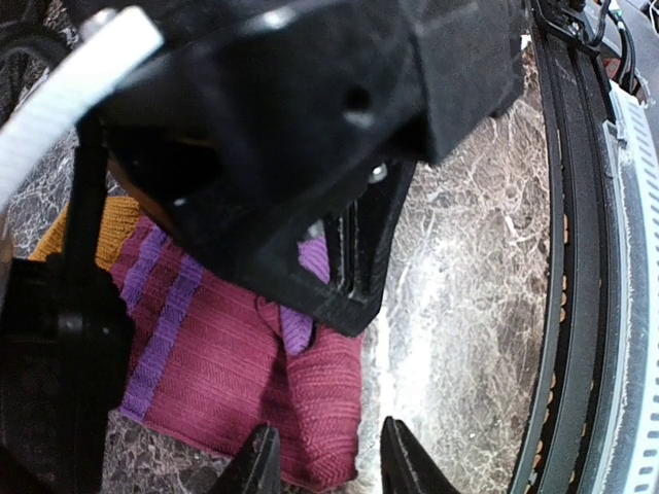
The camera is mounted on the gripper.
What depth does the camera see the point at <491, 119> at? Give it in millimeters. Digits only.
180
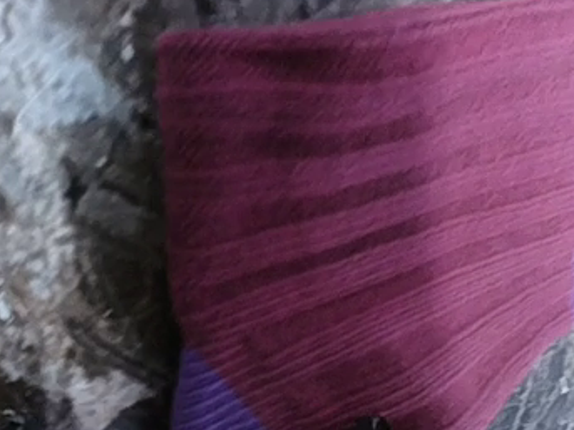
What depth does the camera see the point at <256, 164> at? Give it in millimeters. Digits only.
77
